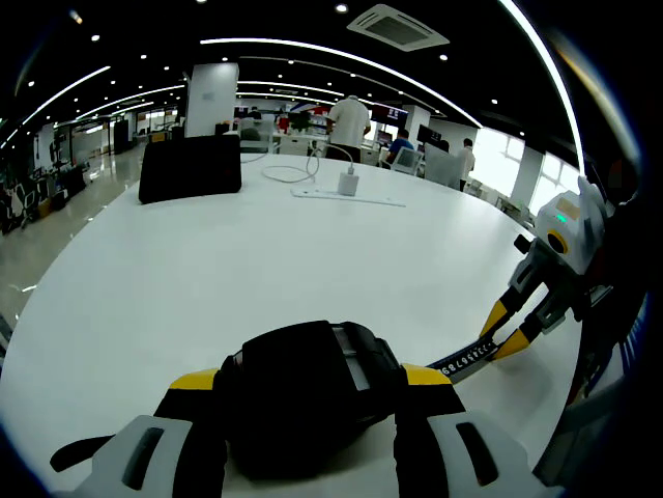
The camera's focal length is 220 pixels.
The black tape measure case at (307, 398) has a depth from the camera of 57 millimetres.
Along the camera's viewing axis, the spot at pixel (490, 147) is 3842 millimetres out.
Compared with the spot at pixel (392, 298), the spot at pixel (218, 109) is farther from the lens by 3776 millimetres.
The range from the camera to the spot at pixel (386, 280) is 258 millimetres.
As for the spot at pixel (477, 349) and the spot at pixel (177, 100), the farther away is the spot at pixel (177, 100).
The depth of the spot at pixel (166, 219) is 295 millimetres.
